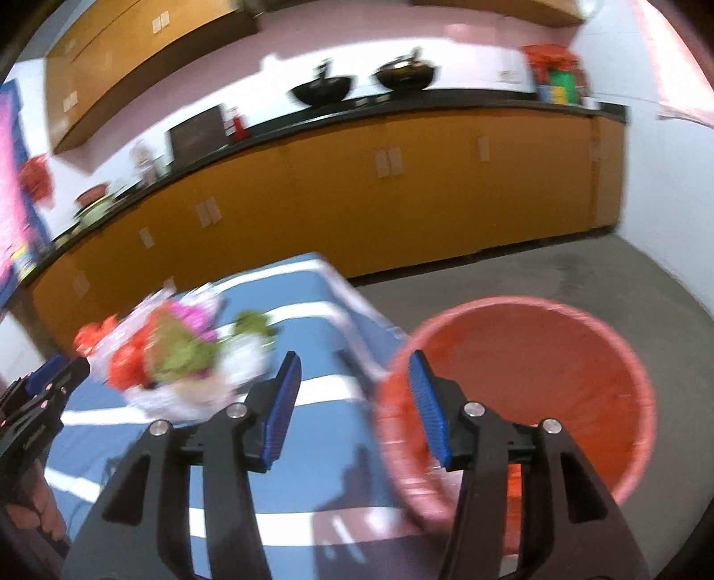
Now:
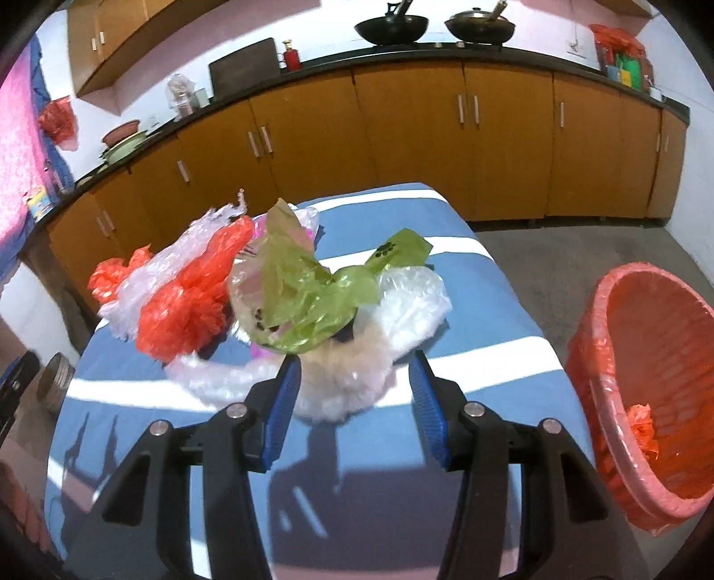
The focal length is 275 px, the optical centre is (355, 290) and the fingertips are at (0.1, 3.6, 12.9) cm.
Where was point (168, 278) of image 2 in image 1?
[124, 342]
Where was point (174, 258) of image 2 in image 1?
[127, 329]
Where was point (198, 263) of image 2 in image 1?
[141, 333]
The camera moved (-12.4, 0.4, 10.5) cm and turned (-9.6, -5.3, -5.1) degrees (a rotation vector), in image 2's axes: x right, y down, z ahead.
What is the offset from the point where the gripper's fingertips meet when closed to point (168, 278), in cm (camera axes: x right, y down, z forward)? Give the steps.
Same point in image 1: (124, 342)
Lens distortion: too large to triangulate
Depth by eye ≈ 18.2 cm
Right of the camera ≈ -14.9 cm
Down from the camera ≈ -1.0 cm
Offset = (right, down, depth) - fingertips = (-14.9, -1.0, 18.2) - (0.1, 3.6, 12.9) = (-15.0, -4.6, 5.3) cm
Between the fingers? no
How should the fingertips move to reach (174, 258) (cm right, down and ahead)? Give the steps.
Same point in image 1: (127, 329)
Lens distortion: too large to triangulate
Depth by eye ≈ 18.6 cm
Right of the camera ≈ -14.6 cm
Down from the camera ≈ -2.6 cm
Offset = (right, down, depth) - fingertips = (-14.6, -2.6, 18.6) - (0.1, 3.6, 12.9) = (-14.7, -6.2, 5.7) cm
Between the fingers? no
